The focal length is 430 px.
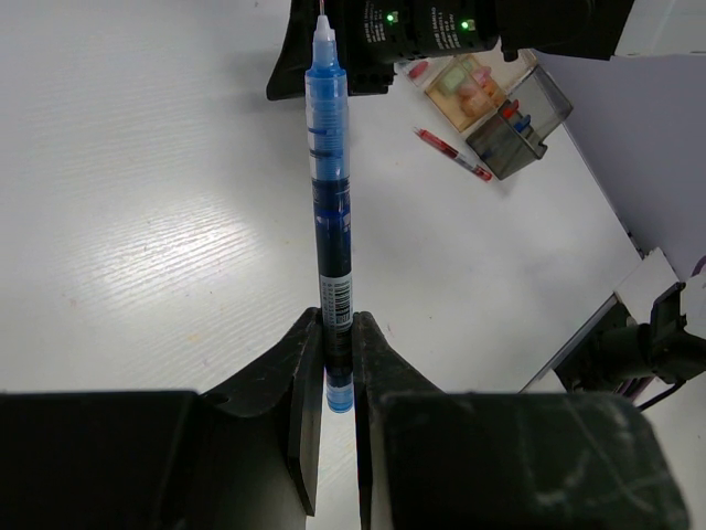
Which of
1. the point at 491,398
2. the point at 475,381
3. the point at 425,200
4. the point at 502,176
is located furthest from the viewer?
the point at 502,176

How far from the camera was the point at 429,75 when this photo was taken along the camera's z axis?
21.36 inches

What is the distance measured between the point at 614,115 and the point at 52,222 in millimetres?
779

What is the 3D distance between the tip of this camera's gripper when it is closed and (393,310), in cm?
27.1

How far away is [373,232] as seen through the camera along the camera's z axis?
1.428 feet

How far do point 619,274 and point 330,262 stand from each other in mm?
665

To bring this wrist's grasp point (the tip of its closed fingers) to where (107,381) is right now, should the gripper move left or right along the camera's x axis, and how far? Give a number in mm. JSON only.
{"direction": "left", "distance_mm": 160}

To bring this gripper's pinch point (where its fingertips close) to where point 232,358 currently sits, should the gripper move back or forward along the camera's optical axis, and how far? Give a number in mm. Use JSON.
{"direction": "forward", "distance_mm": 180}

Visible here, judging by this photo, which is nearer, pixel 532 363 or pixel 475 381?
pixel 475 381

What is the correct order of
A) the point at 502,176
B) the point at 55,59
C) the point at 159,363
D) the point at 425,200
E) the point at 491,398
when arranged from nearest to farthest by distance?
1. the point at 491,398
2. the point at 159,363
3. the point at 55,59
4. the point at 425,200
5. the point at 502,176

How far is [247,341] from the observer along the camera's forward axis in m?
0.339

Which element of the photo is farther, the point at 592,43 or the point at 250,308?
the point at 250,308

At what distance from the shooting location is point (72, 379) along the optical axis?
0.904 ft

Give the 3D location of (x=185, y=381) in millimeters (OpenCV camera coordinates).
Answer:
(-122, 79, 308)

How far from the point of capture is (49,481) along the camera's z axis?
0.030 meters

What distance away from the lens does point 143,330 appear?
30.5cm

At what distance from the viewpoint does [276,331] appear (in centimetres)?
35.3

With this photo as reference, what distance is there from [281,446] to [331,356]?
6.2 centimetres

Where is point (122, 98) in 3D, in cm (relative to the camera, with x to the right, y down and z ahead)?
(-19.1, -14.1, 35.0)

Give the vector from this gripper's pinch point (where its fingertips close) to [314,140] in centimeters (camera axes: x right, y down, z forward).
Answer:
(-0.4, -4.6, -5.1)

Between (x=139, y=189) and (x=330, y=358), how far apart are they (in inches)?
10.79

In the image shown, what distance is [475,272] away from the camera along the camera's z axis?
0.490 metres

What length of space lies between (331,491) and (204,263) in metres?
0.204

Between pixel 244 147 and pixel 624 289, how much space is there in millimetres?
570

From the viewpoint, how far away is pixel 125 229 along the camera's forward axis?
0.320 meters

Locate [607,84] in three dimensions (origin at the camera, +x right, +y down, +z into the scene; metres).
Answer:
(0.404, -0.300, 0.687)

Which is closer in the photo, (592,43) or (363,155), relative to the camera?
(592,43)
